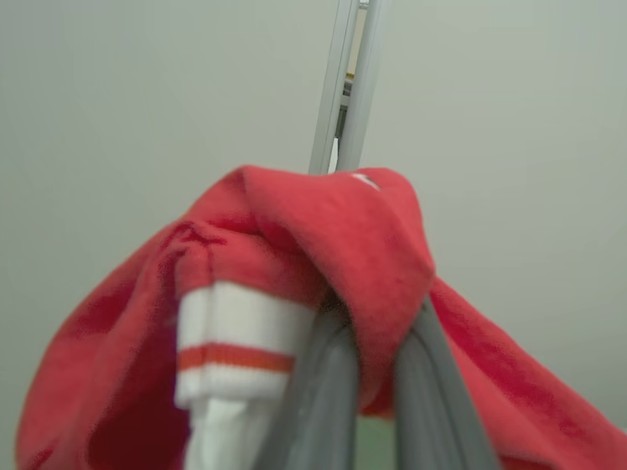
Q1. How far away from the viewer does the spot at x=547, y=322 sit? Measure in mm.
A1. 771 millimetres

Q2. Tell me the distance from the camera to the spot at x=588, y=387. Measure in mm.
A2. 821 millimetres

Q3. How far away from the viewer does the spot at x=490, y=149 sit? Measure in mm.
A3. 674 millimetres

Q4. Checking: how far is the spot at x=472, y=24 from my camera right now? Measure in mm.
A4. 617 millimetres

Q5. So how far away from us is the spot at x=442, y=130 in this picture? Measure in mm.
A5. 660 millimetres

